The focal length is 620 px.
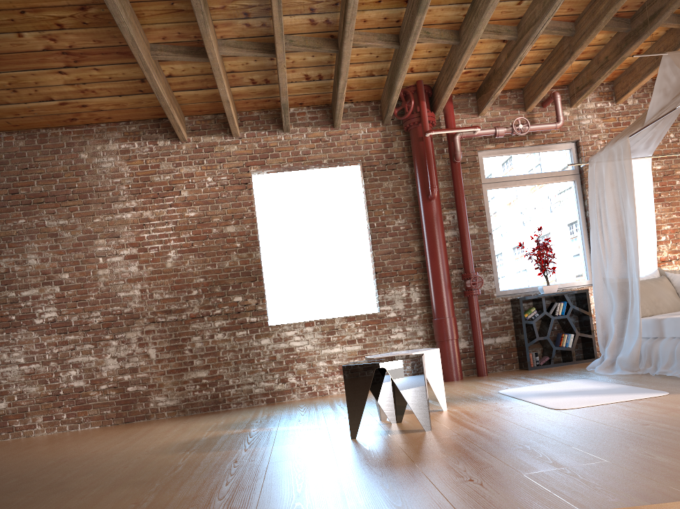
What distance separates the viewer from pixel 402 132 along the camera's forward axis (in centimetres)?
744

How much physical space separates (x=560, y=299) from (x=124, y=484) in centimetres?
536

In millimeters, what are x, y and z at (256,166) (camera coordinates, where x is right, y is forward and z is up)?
(-961, 7278, 1008)

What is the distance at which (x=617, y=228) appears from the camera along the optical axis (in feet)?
18.6

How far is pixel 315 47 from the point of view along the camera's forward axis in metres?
5.90

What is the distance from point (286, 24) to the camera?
565 centimetres

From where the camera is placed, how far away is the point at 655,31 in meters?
6.53

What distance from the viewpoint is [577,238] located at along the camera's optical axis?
295 inches

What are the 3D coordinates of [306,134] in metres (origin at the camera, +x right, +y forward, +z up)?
(-0.39, 7.36, 1.39)

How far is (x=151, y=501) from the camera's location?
2.98 meters

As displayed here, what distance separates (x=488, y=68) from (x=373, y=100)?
1.36m

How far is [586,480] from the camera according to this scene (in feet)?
7.67

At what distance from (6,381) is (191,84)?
12.3ft

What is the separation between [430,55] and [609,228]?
2532mm

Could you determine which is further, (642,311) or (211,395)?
(211,395)

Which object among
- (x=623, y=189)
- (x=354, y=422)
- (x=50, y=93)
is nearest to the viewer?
(x=354, y=422)

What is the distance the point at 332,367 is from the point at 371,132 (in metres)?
2.81

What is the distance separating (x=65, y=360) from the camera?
6857 millimetres

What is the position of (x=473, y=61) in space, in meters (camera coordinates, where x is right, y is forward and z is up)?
(1.43, 6.74, 2.06)

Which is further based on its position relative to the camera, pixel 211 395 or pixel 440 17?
pixel 211 395

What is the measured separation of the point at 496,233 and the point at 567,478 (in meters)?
5.27

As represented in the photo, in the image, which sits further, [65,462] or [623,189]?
[623,189]

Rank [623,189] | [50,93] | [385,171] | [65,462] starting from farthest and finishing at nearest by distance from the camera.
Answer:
[385,171], [50,93], [623,189], [65,462]
